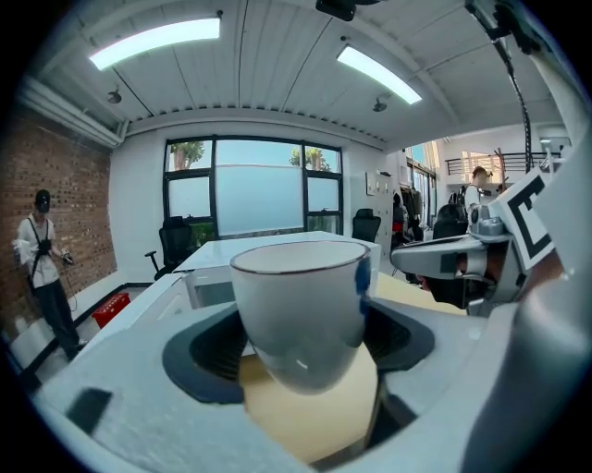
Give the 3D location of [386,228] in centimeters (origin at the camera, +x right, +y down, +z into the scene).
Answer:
(186.5, -16.0, 265.0)

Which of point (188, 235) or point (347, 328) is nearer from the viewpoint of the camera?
point (347, 328)

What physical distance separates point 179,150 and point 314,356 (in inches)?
125.90

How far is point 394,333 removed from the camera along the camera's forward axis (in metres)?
0.067

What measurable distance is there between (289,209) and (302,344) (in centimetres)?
264.0

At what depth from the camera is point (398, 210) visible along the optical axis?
9.562 ft

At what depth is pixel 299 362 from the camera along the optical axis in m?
0.070

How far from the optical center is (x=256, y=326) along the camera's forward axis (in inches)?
2.89

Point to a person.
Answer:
[42, 269]

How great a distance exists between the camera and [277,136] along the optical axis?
2.313m

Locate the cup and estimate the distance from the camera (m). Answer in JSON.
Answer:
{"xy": [301, 310], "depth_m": 0.064}

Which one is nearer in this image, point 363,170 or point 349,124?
point 349,124

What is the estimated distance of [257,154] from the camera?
2307mm

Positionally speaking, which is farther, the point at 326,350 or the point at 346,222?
the point at 346,222

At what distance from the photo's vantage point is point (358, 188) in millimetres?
2473

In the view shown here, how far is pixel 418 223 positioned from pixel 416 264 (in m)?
4.249

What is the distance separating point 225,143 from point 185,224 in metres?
1.589

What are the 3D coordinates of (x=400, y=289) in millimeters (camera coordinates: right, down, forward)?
(453, 237, 514)

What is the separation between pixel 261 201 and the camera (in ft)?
8.059
